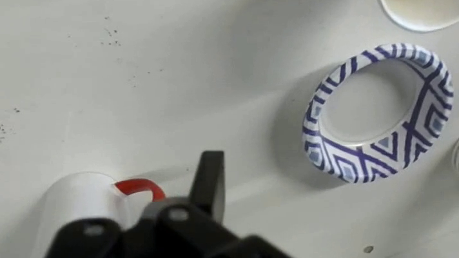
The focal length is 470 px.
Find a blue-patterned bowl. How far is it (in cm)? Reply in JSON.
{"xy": [428, 118], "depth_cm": 47.2}
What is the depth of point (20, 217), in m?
0.443
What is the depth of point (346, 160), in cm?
47.9
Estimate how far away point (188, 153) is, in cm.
45.2
